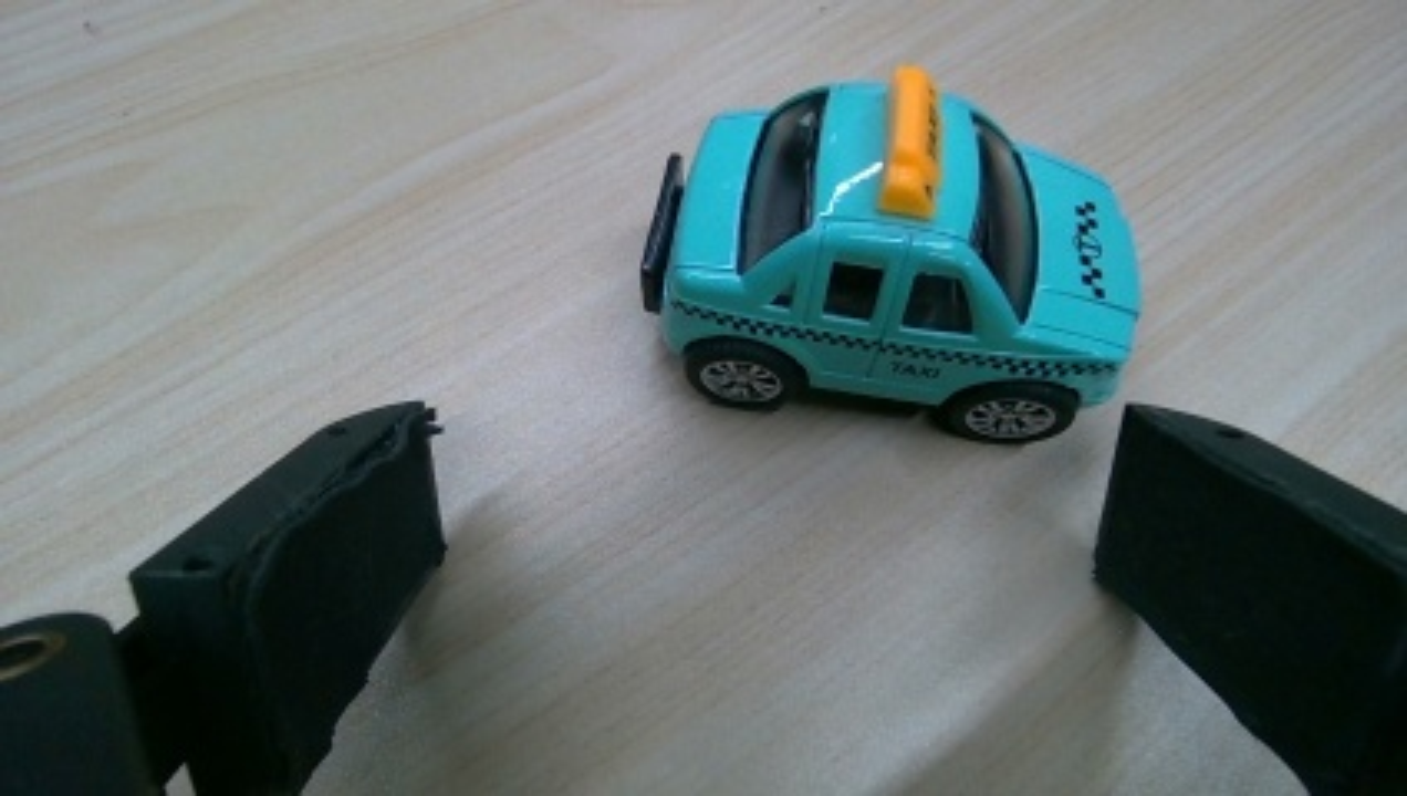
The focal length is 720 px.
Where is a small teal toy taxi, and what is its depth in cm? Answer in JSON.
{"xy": [897, 250], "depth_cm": 8.6}
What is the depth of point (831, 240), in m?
0.087
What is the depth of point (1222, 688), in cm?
7.2
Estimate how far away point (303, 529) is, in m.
0.063
